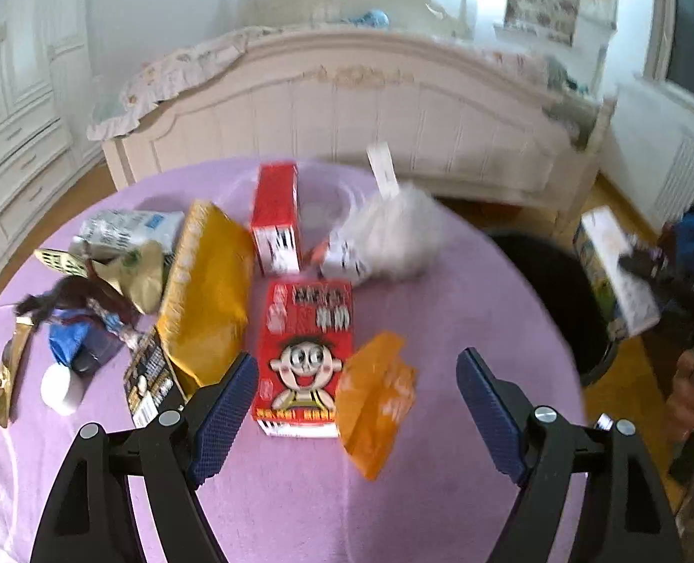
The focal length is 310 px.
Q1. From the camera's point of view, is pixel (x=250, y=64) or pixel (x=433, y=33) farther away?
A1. pixel (x=433, y=33)

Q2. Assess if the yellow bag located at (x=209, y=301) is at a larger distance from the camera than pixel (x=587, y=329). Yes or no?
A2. No

